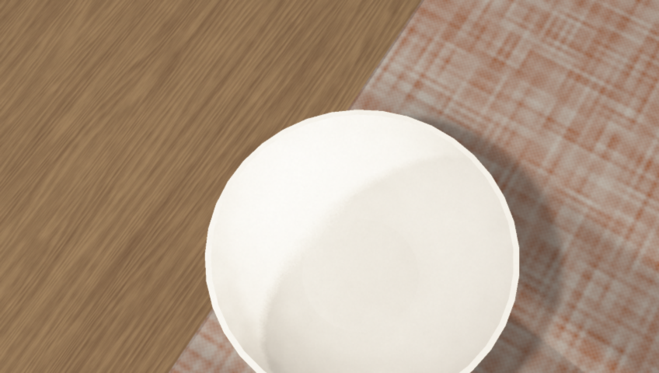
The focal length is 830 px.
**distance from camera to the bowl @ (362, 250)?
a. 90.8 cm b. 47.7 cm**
b. 47.7 cm

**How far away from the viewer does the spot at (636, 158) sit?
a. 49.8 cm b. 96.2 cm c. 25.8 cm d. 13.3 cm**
a. 49.8 cm

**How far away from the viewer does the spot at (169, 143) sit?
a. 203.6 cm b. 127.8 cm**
b. 127.8 cm

